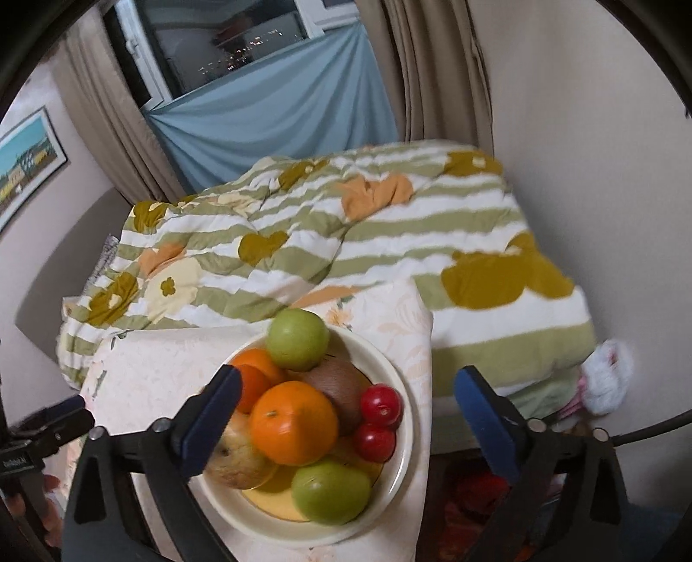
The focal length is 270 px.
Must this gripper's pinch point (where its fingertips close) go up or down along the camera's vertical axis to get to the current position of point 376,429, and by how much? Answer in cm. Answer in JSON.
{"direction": "down", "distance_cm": 5.8}

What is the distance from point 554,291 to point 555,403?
0.875 feet

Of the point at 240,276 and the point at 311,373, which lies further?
the point at 240,276

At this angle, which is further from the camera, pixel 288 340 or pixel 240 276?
pixel 240 276

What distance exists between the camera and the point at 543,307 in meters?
0.30

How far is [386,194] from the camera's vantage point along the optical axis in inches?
28.14

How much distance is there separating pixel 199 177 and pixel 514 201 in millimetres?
1663

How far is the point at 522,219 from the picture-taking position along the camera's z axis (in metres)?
0.52

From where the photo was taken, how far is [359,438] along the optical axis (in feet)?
0.56

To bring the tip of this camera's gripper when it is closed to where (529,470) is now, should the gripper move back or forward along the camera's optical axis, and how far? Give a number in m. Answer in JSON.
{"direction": "back", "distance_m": 0.082}

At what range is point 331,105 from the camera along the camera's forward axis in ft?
3.54

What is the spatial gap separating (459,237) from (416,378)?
1.477 ft

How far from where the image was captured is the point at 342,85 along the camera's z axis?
3.258 feet

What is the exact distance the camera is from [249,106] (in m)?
1.06

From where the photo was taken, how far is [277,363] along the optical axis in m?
0.21

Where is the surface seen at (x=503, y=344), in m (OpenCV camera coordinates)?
(0.220, 0.068, 0.323)

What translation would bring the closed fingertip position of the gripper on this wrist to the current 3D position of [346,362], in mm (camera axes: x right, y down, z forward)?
(-2, 16, 74)

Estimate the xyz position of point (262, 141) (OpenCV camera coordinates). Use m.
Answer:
(-0.463, -0.847, 1.230)

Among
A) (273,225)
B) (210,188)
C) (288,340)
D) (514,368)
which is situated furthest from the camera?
(210,188)

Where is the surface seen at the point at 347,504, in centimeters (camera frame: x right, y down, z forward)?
(0.0, 13.1, 12.9)

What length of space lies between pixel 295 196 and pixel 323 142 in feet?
1.87

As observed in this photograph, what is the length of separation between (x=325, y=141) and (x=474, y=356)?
130.8cm

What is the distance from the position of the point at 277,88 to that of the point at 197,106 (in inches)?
18.88

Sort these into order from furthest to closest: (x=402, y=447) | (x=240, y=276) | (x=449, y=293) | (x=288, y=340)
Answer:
1. (x=240, y=276)
2. (x=449, y=293)
3. (x=288, y=340)
4. (x=402, y=447)

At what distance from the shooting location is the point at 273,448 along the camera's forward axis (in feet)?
0.47

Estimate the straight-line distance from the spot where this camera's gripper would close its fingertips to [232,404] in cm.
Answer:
5.9

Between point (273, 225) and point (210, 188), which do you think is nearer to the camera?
point (273, 225)
